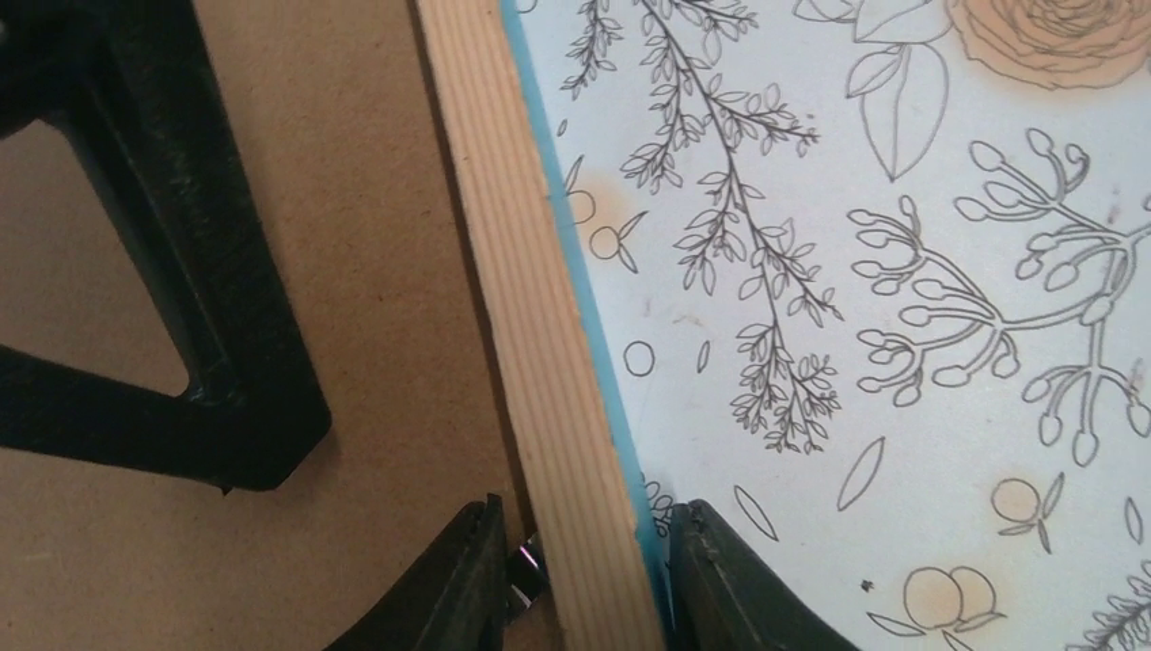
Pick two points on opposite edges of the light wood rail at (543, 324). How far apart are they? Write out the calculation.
True size ~ 1.6 cm
Edges: (493, 337), (579, 316)
Size in pixels = sqrt((579 - 493)**2 + (337 - 316)**2) = 89 px
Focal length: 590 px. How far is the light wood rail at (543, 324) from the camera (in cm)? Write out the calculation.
Depth = focal length * true size / size in pixels = 590 * 1.6 / 89 = 10.6 cm
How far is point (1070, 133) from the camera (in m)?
0.098
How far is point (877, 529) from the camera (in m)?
0.096
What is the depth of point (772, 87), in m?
0.109
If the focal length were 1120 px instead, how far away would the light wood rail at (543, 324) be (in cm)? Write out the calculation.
Depth = focal length * true size / size in pixels = 1120 * 1.6 / 89 = 20.1 cm
